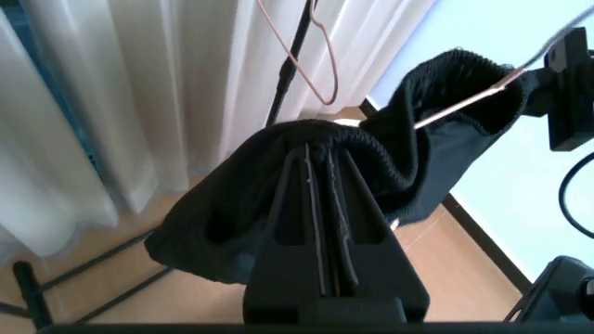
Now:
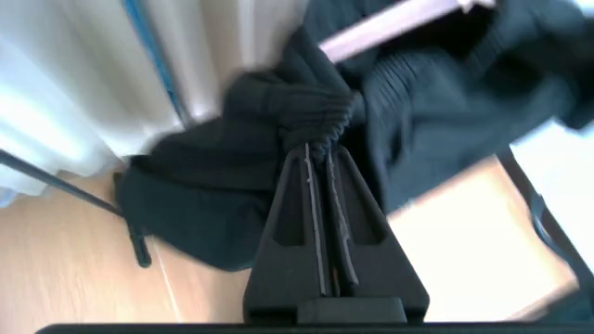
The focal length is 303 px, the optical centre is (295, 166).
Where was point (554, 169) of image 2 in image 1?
[472, 190]
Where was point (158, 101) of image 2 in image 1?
[77, 168]
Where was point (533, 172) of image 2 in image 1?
[456, 195]
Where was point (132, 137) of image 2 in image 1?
[42, 214]
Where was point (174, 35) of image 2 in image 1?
[97, 93]
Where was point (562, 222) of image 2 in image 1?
[488, 236]
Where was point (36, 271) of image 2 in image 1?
out of view
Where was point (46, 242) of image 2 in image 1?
out of view
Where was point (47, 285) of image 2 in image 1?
out of view
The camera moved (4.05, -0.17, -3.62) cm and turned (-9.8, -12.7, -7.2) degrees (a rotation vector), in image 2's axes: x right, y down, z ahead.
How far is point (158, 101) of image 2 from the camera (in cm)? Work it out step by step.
Match in image 1: (77, 168)
Lens distortion: small
Corrected for the turn = (77, 168) rotated by (9.8, 12.7, 7.2) degrees = (167, 98)
Parallax in x = 167 - 158 = 9 px, too small to triangulate
Depth by eye ≈ 91.8 cm
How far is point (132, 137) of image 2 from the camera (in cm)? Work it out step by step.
Match in image 1: (42, 214)
Lens distortion: small
Corrected for the turn = (42, 214) rotated by (9.8, 12.7, 7.2) degrees = (140, 135)
Parallax in x = 140 - 132 = 8 px, too small to triangulate
Depth by eye ≈ 103.6 cm
